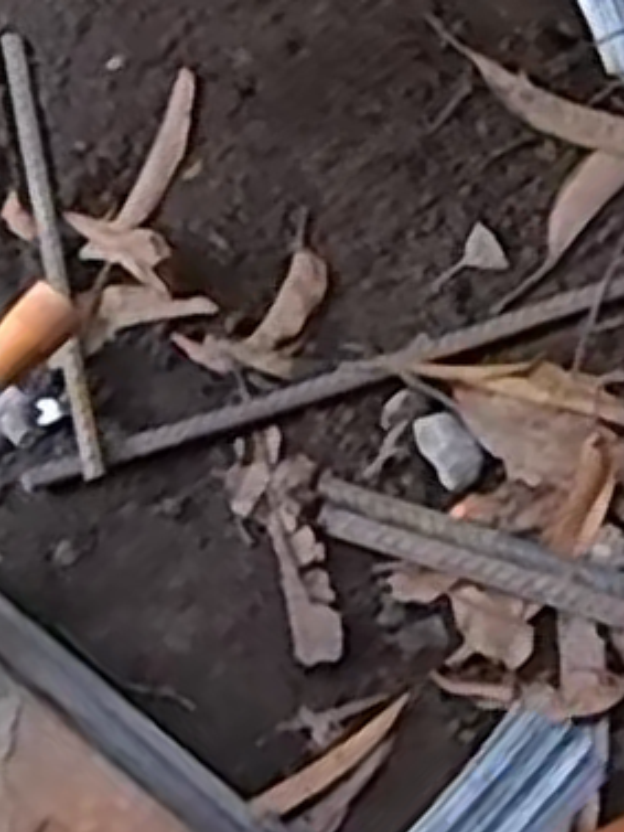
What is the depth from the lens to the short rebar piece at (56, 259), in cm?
64.6
